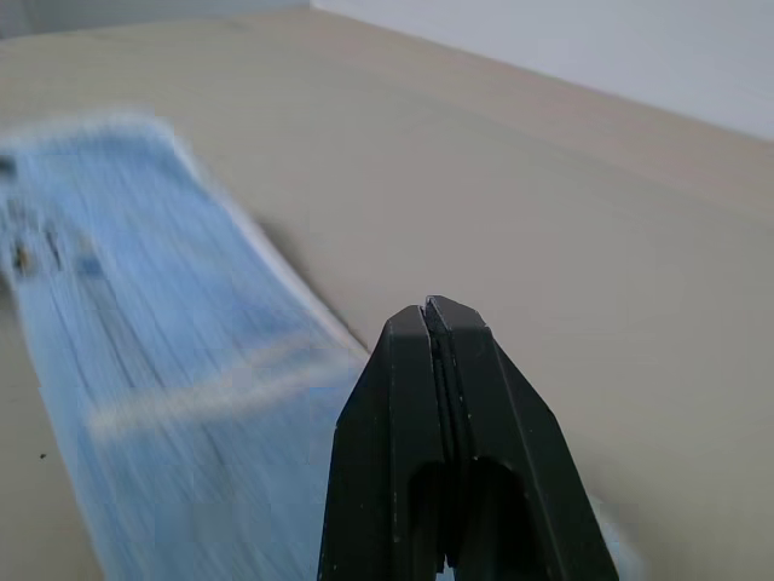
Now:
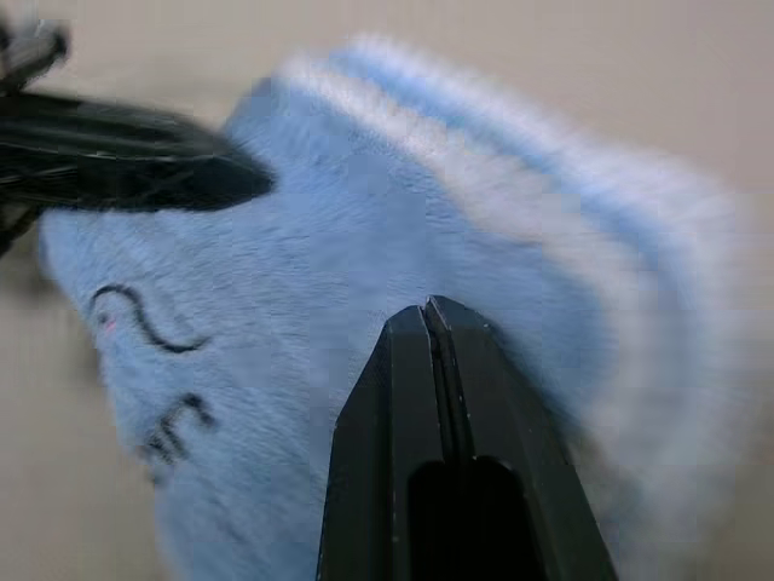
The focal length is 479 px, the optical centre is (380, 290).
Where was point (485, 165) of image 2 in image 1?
hidden
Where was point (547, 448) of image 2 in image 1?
on the gripper
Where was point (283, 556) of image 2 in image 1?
out of view
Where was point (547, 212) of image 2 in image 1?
hidden
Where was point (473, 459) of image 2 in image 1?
on the gripper
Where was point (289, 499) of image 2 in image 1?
out of view
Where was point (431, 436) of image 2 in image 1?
on the gripper
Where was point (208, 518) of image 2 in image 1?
out of view
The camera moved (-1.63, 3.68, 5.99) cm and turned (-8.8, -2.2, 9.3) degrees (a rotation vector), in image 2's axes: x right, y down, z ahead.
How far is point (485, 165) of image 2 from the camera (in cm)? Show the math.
In image 1: hidden, so can't triangulate
Estimated depth ≈ 10.7 cm
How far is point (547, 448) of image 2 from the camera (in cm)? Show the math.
In image 1: it moves with the camera, so can't triangulate
Estimated depth ≈ 6.4 cm
